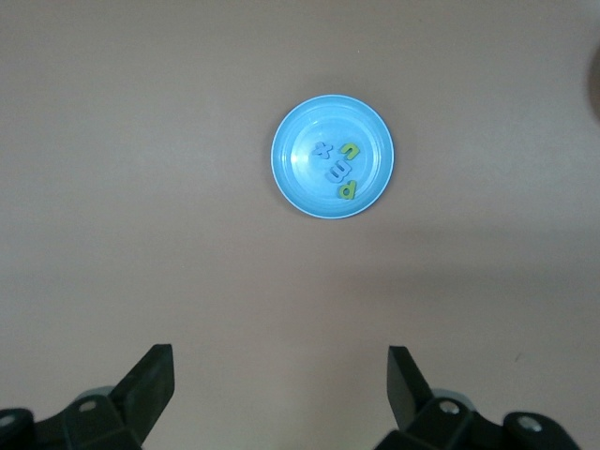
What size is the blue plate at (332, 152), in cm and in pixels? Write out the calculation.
Real span ≈ 19.9 cm
Edges: (332, 95), (332, 217)
Apparent span = 217 − 95 = 122 px
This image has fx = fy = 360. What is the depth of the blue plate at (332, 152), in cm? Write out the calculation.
Distance = focal length × real span / apparent span = 360 × 19.9 / 122 = 58.7 cm
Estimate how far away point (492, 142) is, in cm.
60.3
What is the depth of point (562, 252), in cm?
62.1
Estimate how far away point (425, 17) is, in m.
0.583
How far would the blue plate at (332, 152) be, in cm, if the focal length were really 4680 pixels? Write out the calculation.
Distance = focal length × real span / apparent span = 4680 × 19.9 / 122 = 763.4 cm
